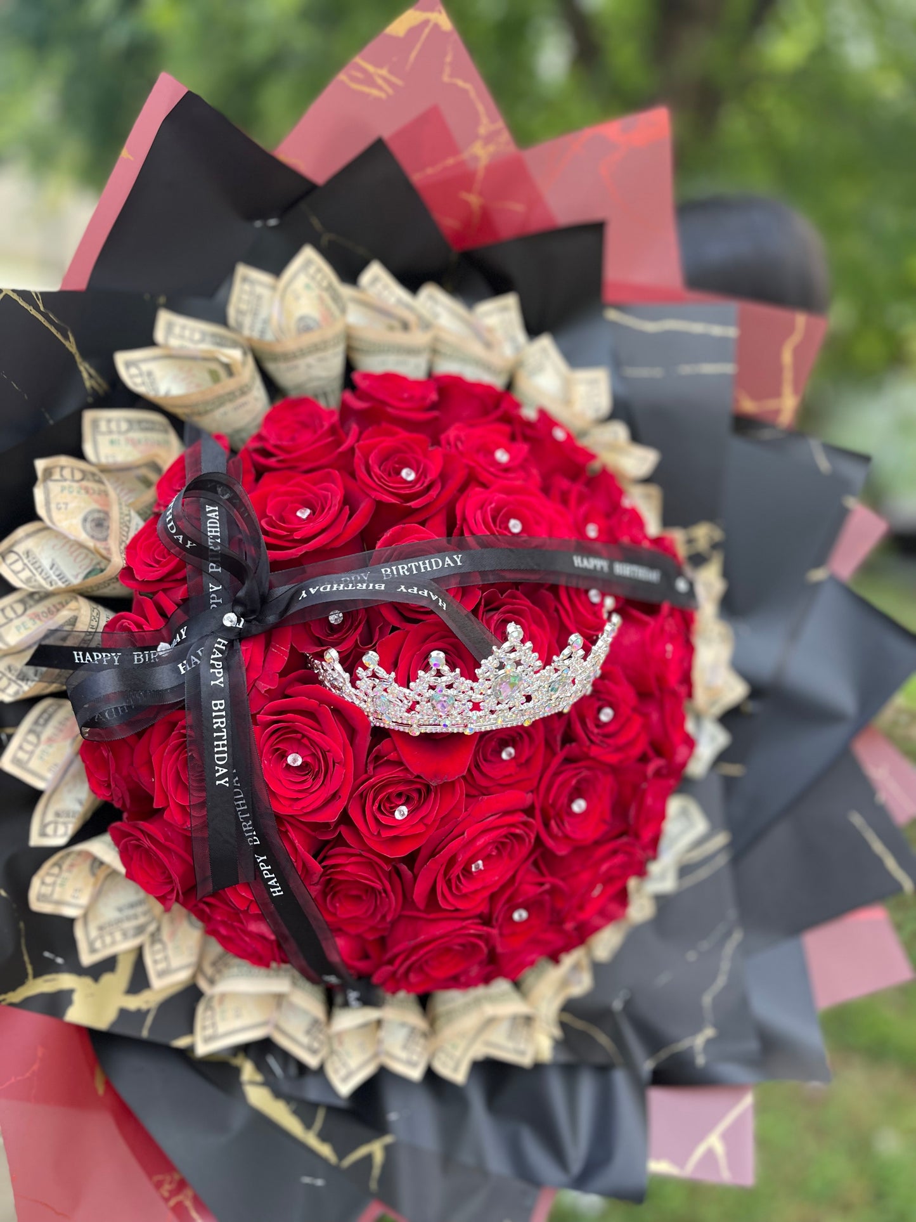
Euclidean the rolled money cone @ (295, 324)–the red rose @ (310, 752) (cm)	21.0
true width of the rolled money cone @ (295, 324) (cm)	4.9
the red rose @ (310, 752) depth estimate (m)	0.463
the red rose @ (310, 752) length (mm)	61
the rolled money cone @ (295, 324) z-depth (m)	0.555
